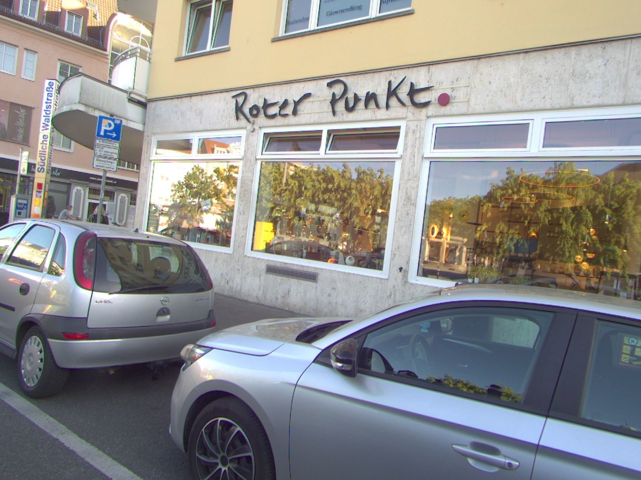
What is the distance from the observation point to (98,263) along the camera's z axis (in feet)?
11.1

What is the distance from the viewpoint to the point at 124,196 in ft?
86.2

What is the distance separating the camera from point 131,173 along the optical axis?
2654 cm

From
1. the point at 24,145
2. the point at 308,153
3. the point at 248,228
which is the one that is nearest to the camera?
the point at 308,153

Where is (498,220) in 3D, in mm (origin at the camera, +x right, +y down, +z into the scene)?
(8400, -906, 18311)

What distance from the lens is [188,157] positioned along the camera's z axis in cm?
956

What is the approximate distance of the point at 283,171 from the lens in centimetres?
1482

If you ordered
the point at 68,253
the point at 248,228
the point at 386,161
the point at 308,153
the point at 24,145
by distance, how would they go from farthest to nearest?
the point at 24,145 → the point at 248,228 → the point at 308,153 → the point at 386,161 → the point at 68,253

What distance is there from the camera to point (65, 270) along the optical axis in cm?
329

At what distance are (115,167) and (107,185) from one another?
66.9 ft

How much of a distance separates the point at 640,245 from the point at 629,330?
777cm

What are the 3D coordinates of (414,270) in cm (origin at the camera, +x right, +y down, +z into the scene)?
(154, 48, 634)

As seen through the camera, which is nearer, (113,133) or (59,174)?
(113,133)

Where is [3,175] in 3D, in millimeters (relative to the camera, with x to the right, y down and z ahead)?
(-17664, -3432, 23055)

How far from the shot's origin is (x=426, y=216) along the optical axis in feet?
21.3

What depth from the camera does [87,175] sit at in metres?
25.0

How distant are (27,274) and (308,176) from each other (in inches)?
527

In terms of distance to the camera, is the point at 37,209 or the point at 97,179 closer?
the point at 37,209

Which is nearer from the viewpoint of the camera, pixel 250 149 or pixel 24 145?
pixel 250 149

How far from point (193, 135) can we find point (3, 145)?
19767 mm

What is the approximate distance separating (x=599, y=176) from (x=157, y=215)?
976 cm

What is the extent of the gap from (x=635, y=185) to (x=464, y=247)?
4120 millimetres

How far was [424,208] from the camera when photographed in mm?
6316
